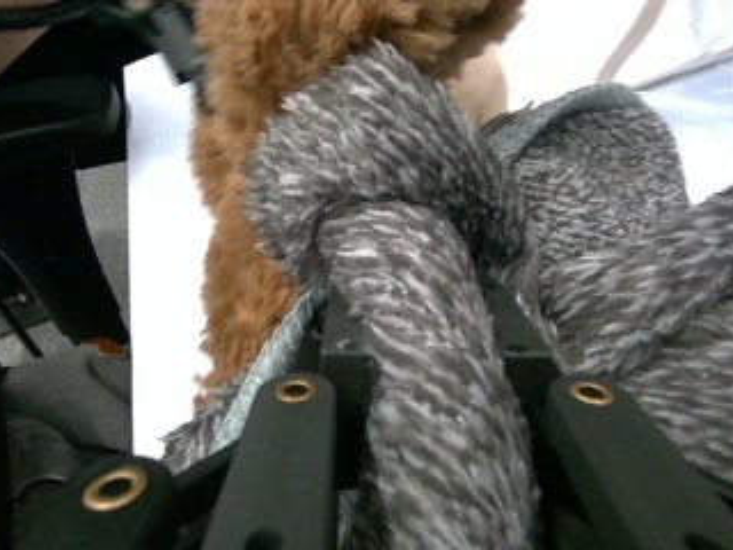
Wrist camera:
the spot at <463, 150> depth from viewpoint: 9.2 cm.
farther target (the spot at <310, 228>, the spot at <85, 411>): The spot at <85, 411>.
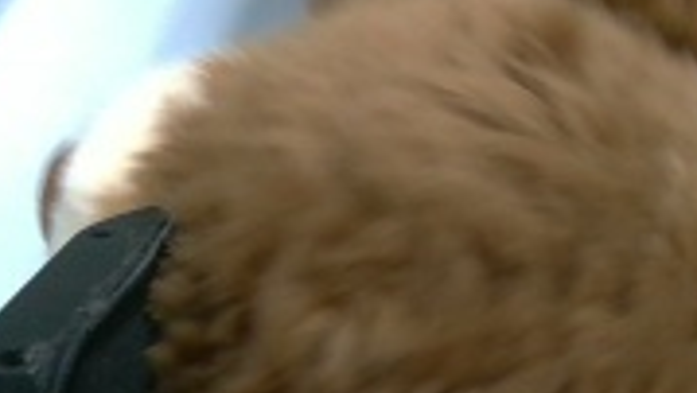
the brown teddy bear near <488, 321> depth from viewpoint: 8.2 cm.
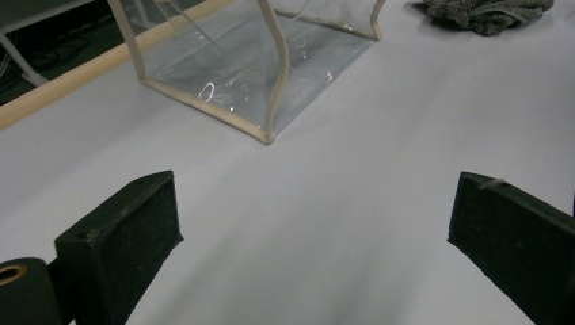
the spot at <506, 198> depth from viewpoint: 6.5 cm.
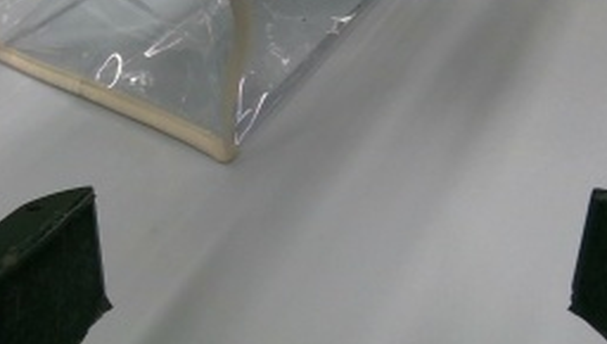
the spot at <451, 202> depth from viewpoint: 25.0 cm.
